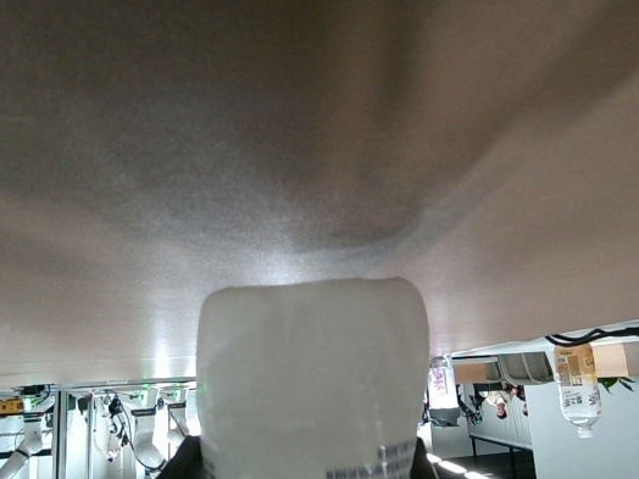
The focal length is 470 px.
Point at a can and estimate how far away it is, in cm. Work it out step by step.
Position in the image: (311, 412)
Endpoints: (201, 430), (416, 430)
Size in pixels = 416 - 201 = 215 px
Real size ≈ 6.0 cm
Depth = focal length · real size / size in pixels = 470 · 6.0 / 215 = 13.1 cm
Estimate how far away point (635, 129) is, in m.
0.09
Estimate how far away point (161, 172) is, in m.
0.10
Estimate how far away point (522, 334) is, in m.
0.63
